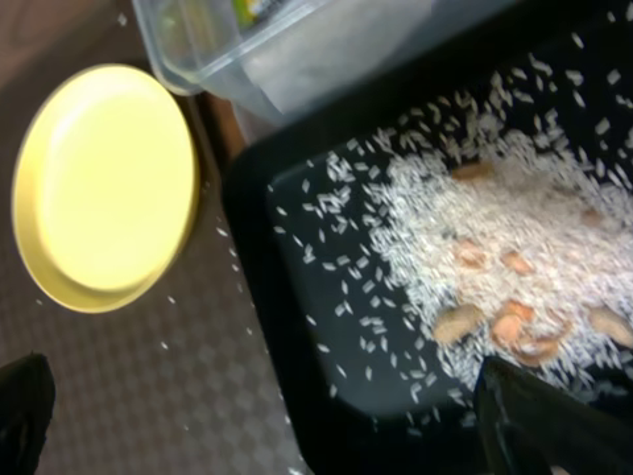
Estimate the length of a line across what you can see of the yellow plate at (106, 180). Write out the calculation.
True size ≈ 18.3 cm
Opposite edges: (104, 66), (104, 310)
Size in pixels = 310 − 66 = 244 px
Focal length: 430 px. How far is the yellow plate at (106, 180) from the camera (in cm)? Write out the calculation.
Depth = focal length × true size / size in pixels = 430 × 18.3 / 244 = 32.2 cm
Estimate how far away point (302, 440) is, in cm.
22.4
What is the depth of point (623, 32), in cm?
19.5
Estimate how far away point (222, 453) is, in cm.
27.8
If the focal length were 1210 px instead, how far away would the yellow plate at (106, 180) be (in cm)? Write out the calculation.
Depth = focal length × true size / size in pixels = 1210 × 18.3 / 244 = 90.8 cm
